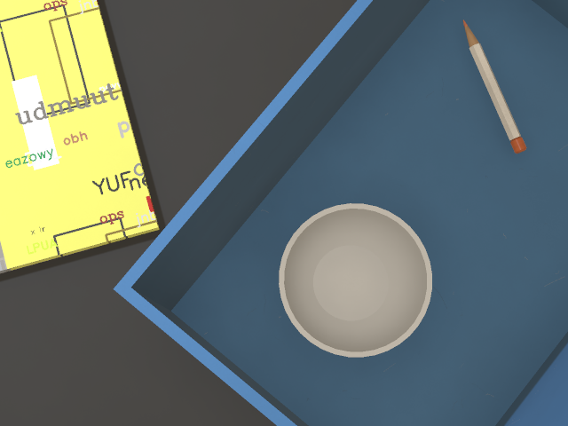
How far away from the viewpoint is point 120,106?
0.613m

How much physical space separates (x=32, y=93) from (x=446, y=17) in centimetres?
25.8

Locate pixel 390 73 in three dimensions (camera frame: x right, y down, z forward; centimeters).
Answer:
(6.6, -8.6, 63.0)

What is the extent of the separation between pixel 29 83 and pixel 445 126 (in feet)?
0.831

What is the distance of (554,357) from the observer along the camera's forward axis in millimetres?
598

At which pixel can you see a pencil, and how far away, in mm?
(495, 92), 624 mm

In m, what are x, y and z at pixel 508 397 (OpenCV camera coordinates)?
(0.133, 0.109, 0.606)

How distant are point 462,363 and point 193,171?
0.197 meters

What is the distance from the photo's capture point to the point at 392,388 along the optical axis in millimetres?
604

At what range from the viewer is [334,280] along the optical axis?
1.993 feet

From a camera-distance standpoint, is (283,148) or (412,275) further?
(412,275)

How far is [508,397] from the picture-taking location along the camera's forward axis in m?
0.606

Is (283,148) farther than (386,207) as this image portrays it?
No

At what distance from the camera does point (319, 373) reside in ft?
1.981

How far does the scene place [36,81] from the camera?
0.613m

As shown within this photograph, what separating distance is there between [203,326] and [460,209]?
0.557ft

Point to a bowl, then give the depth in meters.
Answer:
[355,280], 0.608 meters

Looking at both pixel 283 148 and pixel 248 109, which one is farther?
pixel 248 109

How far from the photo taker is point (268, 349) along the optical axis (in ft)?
1.983
